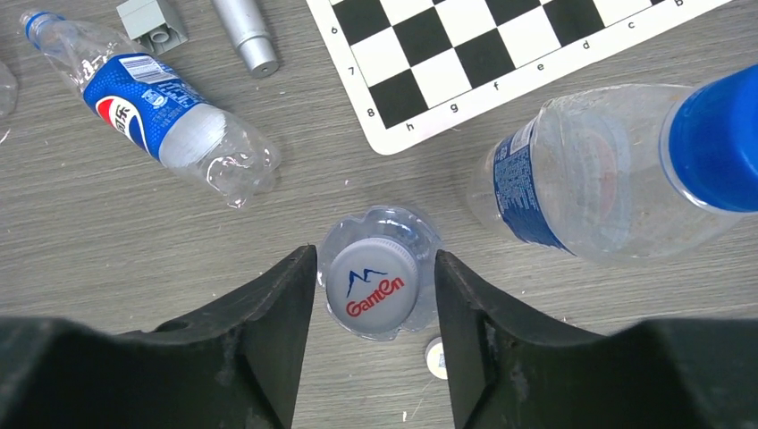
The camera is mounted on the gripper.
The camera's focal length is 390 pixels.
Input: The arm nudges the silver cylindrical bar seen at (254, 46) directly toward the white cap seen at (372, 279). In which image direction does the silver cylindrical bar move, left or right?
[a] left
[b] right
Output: b
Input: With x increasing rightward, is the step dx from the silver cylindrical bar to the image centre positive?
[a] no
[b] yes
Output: b
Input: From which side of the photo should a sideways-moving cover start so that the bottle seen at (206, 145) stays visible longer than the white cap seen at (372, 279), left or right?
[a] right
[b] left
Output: a
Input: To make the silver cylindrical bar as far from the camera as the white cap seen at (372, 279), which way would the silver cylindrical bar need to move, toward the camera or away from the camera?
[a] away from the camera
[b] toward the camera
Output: b
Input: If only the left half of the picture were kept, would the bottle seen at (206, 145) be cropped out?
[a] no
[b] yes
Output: a
